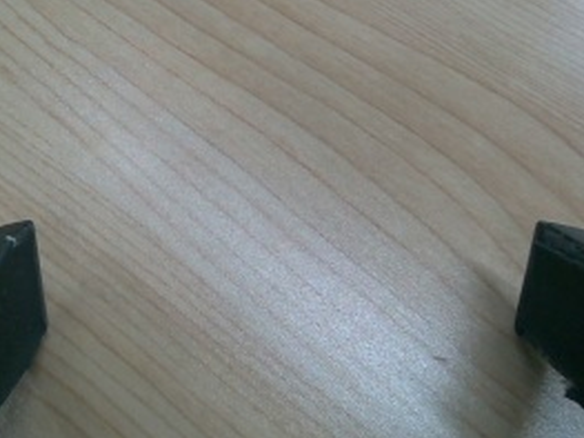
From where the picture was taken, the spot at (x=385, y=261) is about 105 mm away.
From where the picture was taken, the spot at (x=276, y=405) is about 90 mm away.
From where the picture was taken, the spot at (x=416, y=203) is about 112 mm away.
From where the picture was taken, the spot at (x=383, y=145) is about 118 mm away.
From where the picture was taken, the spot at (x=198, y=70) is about 123 mm away.
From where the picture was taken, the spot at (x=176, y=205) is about 105 mm away.
